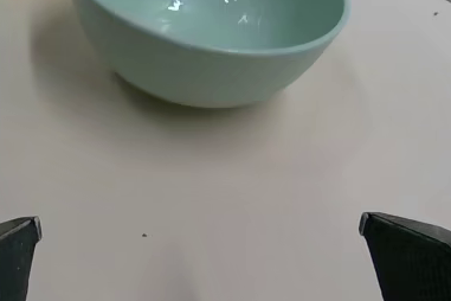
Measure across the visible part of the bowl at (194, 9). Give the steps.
Actual span: about 12.5 cm
Edge pixels: (76, 9), (348, 9)
Span in pixels = 348 - 76 = 272 px
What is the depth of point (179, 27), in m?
0.261
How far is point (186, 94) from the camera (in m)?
0.209
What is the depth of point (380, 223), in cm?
9.7
